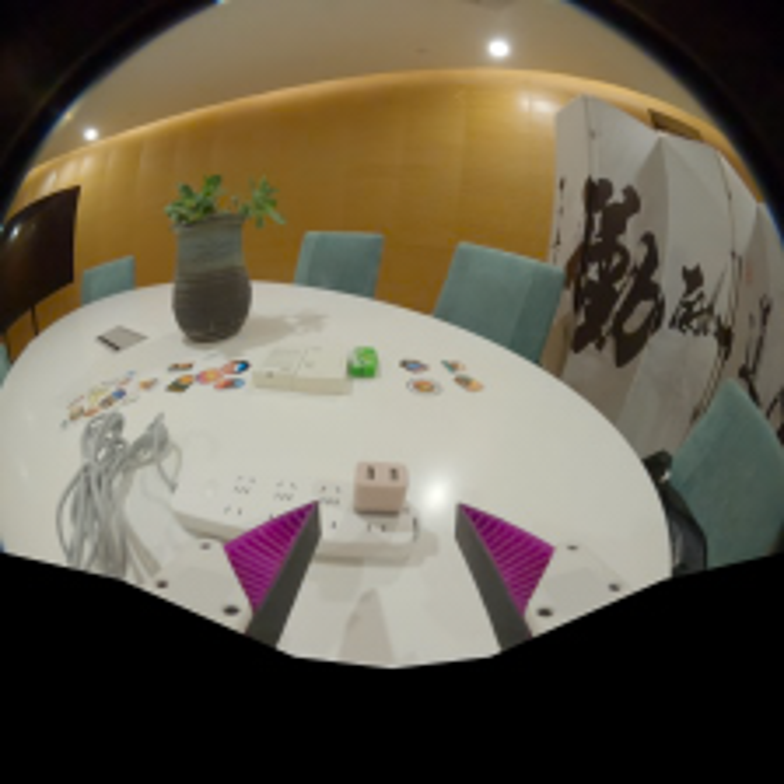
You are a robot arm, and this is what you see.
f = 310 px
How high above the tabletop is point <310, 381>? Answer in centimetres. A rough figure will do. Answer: About 2 centimetres
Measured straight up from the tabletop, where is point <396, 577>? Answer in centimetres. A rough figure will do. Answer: About 0 centimetres
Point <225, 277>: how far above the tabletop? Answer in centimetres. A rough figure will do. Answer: About 15 centimetres
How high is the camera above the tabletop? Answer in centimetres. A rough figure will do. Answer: About 24 centimetres
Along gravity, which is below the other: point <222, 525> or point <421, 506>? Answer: Point <421, 506>
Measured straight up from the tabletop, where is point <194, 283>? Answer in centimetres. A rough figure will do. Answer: About 15 centimetres
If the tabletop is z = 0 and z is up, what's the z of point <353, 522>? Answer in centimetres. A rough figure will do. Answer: About 3 centimetres
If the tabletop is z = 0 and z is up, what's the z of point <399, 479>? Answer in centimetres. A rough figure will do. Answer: About 7 centimetres
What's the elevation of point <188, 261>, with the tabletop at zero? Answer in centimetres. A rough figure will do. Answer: About 19 centimetres
